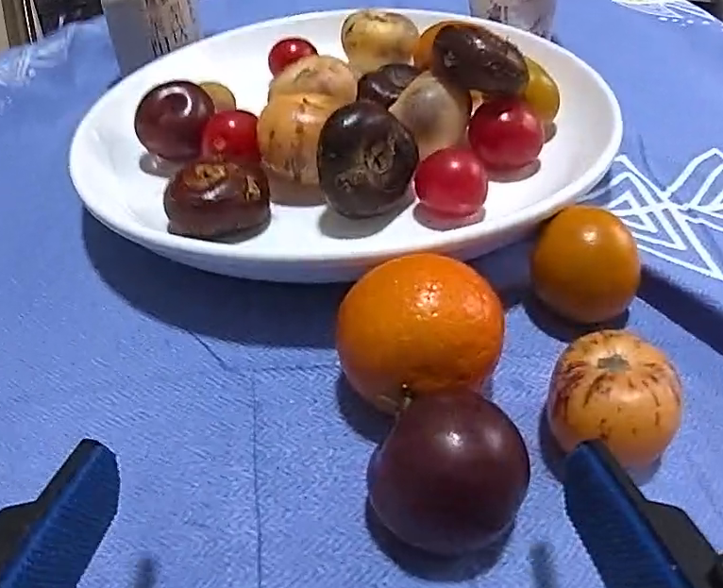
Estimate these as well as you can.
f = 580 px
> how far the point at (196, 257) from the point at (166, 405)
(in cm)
Approximately 4.8 cm.
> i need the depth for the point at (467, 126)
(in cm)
23.9 cm or so.
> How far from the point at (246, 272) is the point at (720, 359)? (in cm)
Around 16.4 cm, point to point.
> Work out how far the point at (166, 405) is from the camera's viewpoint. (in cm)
The depth is 17.4 cm.
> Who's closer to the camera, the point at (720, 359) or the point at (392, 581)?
That's the point at (392, 581).
